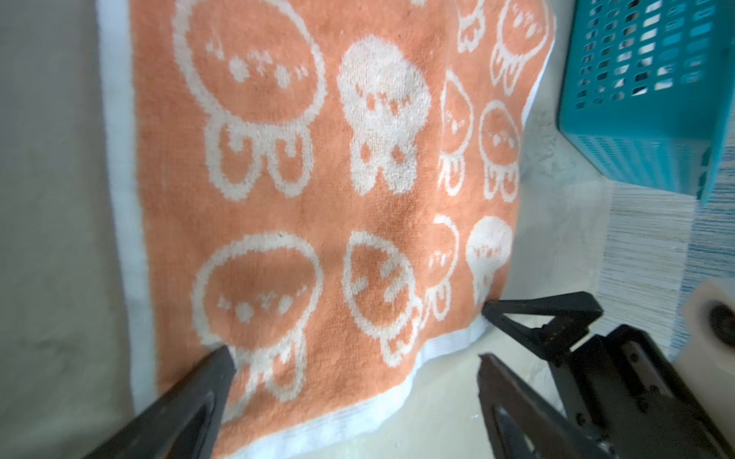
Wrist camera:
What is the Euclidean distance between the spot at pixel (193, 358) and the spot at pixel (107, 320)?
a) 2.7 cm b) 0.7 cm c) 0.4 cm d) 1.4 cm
a)
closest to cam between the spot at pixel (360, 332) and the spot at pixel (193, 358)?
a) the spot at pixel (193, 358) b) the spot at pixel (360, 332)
a)
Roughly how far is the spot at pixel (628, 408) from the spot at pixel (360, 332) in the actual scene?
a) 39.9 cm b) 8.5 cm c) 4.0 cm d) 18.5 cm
d)
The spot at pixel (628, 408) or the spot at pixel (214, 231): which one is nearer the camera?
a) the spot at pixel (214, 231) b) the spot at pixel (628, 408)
a)
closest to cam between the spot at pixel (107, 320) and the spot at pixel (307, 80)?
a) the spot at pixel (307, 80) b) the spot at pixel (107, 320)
b)
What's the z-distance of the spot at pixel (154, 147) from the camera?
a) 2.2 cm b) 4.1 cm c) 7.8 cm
c)
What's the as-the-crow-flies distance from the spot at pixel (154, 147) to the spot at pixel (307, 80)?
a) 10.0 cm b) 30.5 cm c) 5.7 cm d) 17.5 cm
c)
